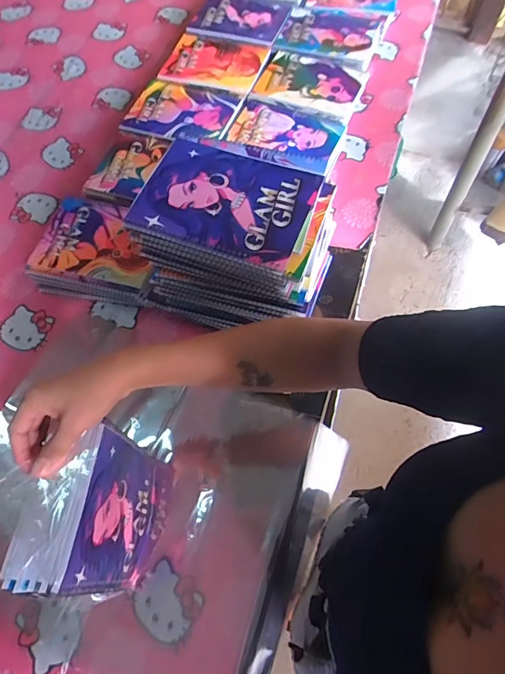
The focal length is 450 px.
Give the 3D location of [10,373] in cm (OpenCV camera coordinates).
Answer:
(-37.2, 5.6, 69.7)

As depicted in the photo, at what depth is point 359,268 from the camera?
2.525 ft

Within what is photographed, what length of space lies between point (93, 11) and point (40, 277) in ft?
2.836

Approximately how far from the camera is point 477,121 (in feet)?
7.068

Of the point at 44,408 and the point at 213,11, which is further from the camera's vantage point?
the point at 213,11

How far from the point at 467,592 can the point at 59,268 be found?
0.683 metres

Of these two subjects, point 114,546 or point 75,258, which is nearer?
point 114,546

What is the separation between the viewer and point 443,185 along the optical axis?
2.191m

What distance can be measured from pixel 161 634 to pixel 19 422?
0.313 metres

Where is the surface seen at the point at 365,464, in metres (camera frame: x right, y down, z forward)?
(0.369, 0.419, 1.488)

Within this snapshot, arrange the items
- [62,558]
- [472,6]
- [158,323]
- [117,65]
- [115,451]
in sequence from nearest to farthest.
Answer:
[62,558], [115,451], [158,323], [117,65], [472,6]

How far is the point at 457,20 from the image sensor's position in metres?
1.909

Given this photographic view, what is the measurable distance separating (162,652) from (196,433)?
34.6 cm

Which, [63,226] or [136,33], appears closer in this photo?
[63,226]

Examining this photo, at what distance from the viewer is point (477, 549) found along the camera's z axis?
0.868ft

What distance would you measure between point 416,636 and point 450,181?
2232mm

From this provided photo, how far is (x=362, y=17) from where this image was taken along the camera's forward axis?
3.546ft

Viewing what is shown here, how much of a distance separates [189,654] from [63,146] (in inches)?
35.89

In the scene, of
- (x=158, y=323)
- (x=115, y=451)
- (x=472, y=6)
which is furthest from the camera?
(x=472, y=6)

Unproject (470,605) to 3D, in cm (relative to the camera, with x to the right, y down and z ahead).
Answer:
(12.0, 14.8, 25.0)

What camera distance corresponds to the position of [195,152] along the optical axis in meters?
0.569

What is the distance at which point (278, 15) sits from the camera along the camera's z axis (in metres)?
1.051

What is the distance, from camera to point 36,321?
0.735 meters
